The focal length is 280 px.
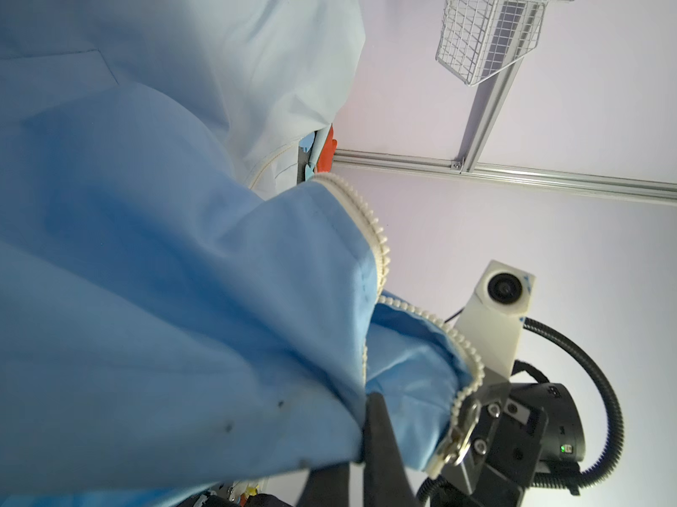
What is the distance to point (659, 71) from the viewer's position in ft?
1.483

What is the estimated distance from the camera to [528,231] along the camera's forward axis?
0.735 metres

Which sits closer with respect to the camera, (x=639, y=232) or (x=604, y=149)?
(x=604, y=149)

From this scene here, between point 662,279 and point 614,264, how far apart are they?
10.3cm

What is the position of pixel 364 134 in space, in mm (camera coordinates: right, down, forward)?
(74, -308, 785)

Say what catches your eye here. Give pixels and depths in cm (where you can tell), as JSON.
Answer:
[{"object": "white zipper", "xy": [377, 237], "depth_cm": 11.7}, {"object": "single metal slider", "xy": [463, 421]}]

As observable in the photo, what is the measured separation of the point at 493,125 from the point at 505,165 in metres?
0.152

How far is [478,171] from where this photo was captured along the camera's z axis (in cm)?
77.0

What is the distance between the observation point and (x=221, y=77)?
0.858 ft

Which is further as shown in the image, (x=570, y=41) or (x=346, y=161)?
(x=346, y=161)

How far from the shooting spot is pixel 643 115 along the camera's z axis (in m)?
0.525

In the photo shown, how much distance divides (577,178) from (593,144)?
115 millimetres

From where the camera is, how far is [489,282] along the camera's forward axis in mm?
214

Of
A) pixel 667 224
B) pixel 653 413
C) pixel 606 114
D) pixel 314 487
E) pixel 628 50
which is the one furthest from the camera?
pixel 667 224

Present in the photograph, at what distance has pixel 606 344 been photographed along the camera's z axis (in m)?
0.650

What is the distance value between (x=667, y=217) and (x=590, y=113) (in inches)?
14.87

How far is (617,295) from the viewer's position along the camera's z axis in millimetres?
665

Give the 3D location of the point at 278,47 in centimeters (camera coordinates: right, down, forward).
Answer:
(-5.7, -18.3, 27.0)
